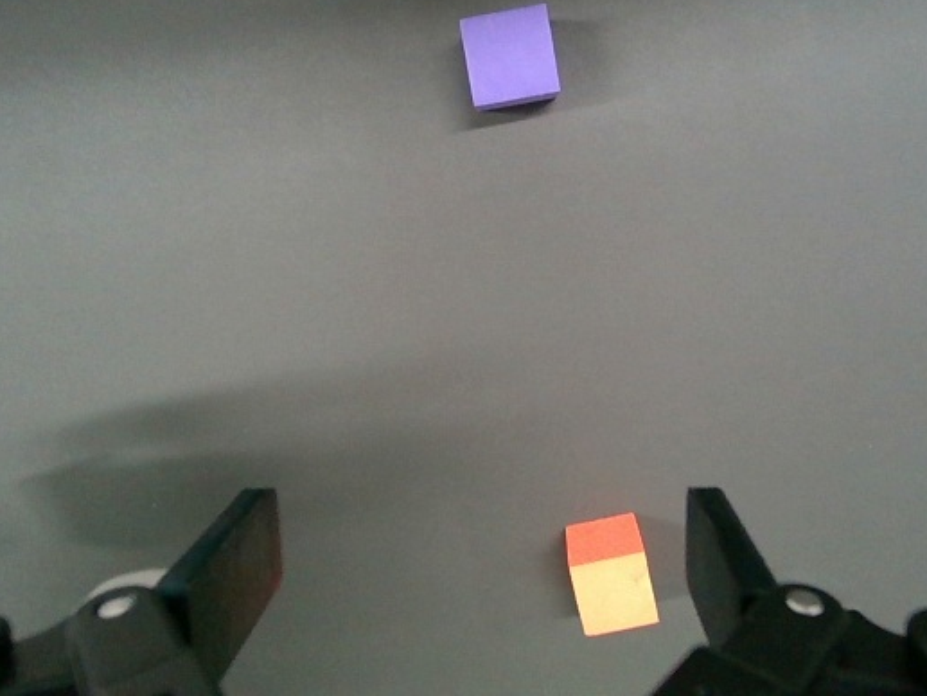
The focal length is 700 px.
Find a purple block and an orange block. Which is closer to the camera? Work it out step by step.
Purple block: at (507, 47), depth ~ 47.4 cm
Orange block: at (608, 565), depth ~ 53.8 cm
Depths: 47.4 < 53.8
Closer to the camera: purple block
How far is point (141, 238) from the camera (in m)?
0.56
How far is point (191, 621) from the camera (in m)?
0.12
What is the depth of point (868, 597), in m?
0.60
